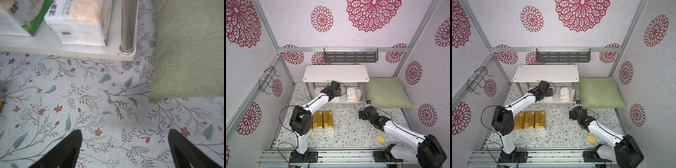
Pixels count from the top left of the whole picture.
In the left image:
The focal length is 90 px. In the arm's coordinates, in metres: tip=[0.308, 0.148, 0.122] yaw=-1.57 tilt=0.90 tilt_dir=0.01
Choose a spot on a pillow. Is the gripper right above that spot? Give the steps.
Pillow: at (202, 50)
Where the gripper would land: (126, 133)
Offset right in the image ≈ 0.114 m
Offset up in the image ≈ 0.104 m
Image right, in the arm's axes = (cos(yaw), sin(yaw)) = (cos(-1.57), sin(-1.57)) = (0.001, -1.000)
Image up, in the arm's axes = (-sin(yaw), cos(yaw)) = (1.000, 0.001)
Move = offset right × image right + offset up × image up = 0.114 × (0.001, -1.000) + 0.104 × (1.000, 0.001) = (0.104, -0.114) m
New position = tip + move = (0.308, 0.148) + (0.104, -0.114) = (0.412, 0.034) m
Length of the move = √(0.104² + (-0.114)²) = 0.154 m
Lined up (within 0.02 m)? 0.154 ≥ 0.02, so no
